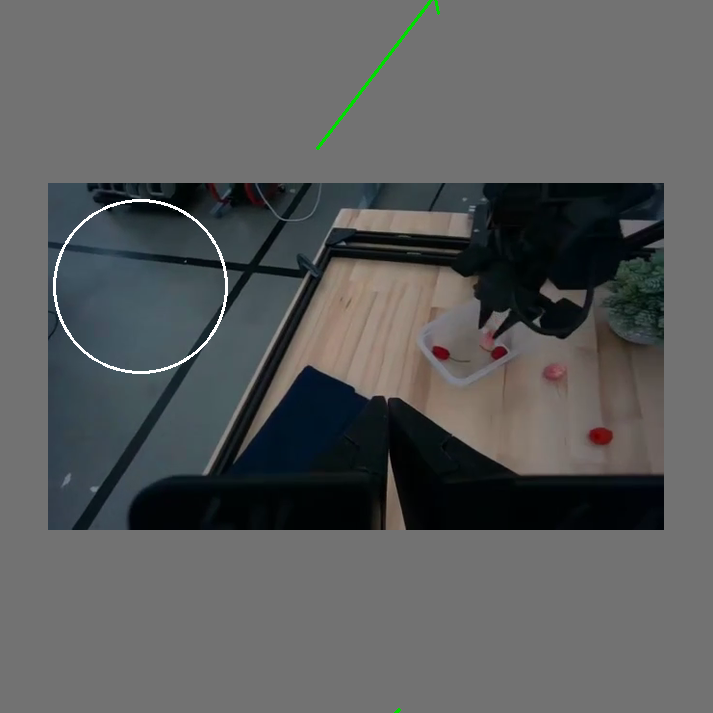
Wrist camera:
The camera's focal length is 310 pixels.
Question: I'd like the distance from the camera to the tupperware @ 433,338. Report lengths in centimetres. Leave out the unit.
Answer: 56.7

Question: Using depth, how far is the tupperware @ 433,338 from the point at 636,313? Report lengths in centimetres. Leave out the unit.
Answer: 29.5

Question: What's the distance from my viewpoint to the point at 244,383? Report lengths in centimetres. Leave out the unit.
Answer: 162.2

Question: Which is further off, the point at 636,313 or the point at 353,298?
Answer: point at 353,298

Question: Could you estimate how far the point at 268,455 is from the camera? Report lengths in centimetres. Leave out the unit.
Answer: 48.1

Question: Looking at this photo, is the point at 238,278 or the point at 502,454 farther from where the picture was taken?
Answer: point at 238,278

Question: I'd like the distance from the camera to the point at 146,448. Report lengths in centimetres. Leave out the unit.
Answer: 148.7

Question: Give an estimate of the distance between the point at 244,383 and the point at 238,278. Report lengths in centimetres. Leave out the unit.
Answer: 85.7

